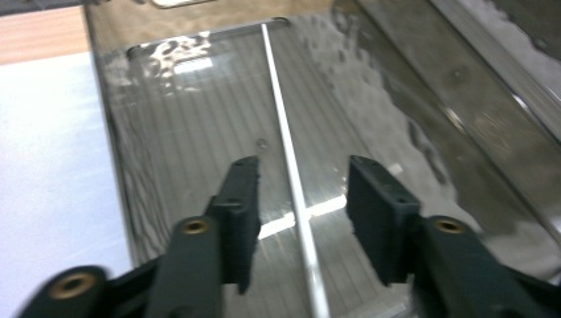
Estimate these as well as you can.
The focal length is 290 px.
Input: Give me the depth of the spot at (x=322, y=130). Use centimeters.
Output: 21.8cm
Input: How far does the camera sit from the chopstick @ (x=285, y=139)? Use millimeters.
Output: 210mm
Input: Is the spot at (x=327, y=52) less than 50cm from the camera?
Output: yes
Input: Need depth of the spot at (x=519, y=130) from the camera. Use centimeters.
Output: 23.7cm
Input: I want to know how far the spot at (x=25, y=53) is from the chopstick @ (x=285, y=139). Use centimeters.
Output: 25.3cm
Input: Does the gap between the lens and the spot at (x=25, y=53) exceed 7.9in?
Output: yes
